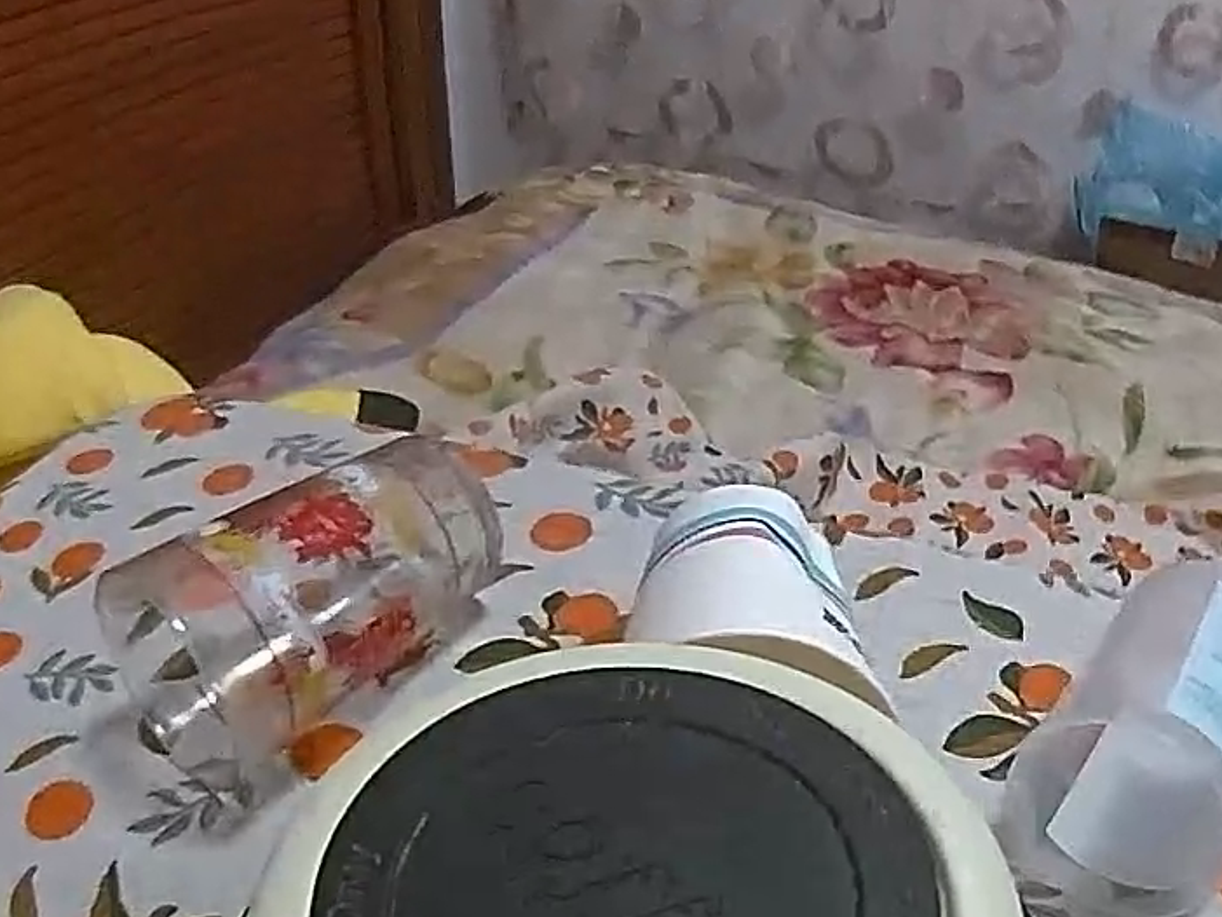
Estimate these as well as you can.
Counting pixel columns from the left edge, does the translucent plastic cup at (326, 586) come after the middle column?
No

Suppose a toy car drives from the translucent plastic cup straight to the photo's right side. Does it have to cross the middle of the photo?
Yes

